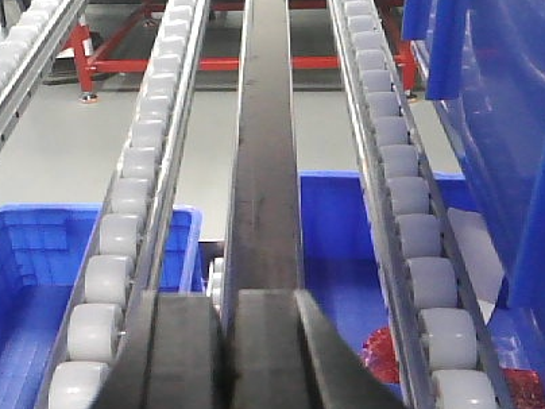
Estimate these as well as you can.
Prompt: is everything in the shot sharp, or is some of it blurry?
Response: the dark shape up close is blurry

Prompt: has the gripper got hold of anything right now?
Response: no, it doesn't look like it's holding anything.

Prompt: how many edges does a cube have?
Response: a cube has twelve edges.

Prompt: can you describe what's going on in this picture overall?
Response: the view looks along a rack with rows of pale rollers on metal rails and a dark bar running up the middle. blue plastic bins sit below the rails, and one on the right has something red in it. behind that there's a grey floor and a red metal frame.

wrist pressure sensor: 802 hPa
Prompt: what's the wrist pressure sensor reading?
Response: 802 hPa

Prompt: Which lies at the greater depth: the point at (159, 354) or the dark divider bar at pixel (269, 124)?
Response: The dark divider bar at pixel (269, 124)

